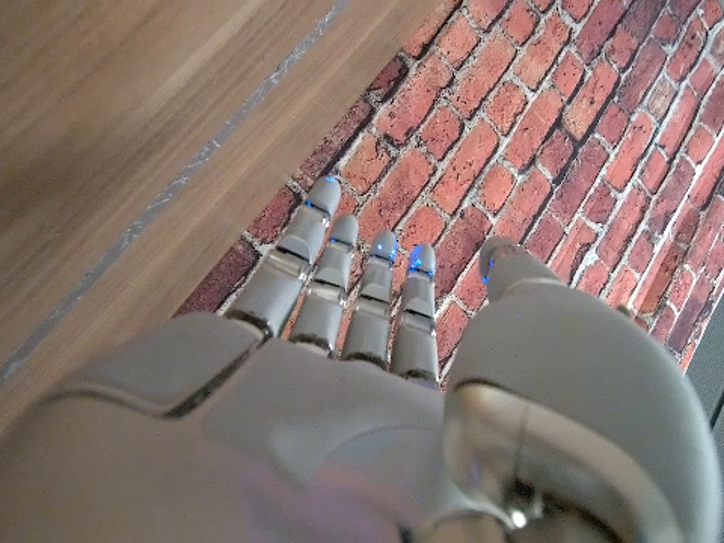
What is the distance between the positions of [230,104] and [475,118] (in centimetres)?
49.9

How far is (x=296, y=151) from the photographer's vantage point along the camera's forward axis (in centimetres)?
47.3

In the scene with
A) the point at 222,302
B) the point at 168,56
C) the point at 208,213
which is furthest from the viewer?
the point at 222,302

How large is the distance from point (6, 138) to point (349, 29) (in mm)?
296

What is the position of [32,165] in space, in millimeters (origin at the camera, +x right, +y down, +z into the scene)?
(-134, -40, 155)

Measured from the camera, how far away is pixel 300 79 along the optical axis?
0.326 m

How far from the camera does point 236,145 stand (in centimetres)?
30.6

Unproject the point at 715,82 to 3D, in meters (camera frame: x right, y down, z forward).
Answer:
(0.868, -0.430, 0.746)

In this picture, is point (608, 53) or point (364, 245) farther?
point (608, 53)

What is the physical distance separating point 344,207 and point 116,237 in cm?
35.0

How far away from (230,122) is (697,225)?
3.223 ft

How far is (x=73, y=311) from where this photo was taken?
0.263 meters

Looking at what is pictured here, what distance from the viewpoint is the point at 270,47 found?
24.6cm

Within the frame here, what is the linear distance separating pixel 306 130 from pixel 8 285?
0.328 metres

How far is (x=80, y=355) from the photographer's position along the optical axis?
1.060ft

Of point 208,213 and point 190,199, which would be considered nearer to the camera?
point 190,199

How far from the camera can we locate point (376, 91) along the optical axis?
1.913 feet

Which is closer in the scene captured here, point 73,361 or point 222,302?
point 73,361

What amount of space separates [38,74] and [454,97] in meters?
0.601

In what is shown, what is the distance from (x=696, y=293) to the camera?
0.689 meters

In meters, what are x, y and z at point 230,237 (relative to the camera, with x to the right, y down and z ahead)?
(-0.175, -0.042, 0.478)

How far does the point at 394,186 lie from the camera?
1.892ft

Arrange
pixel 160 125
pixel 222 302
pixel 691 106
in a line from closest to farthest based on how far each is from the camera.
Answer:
pixel 160 125
pixel 222 302
pixel 691 106
